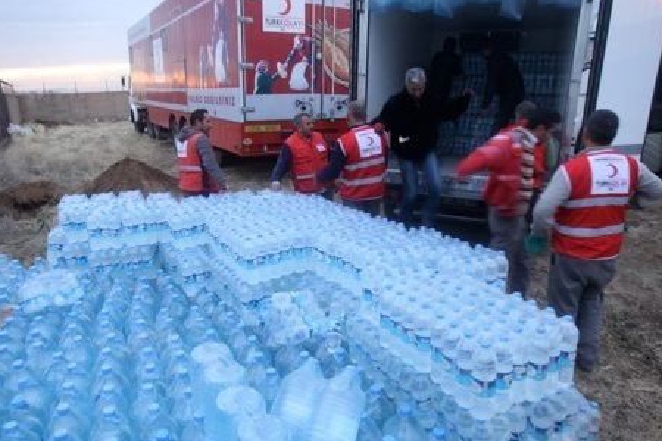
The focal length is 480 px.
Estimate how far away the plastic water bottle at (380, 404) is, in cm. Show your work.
Endpoints: (381, 384), (381, 425)
Physical size ≈ 21.6 cm
Apparent size = 425 - 384 = 41 px
Depth = focal length × physical size / apparent size = 480 × 21.6 / 41 = 252.9 cm
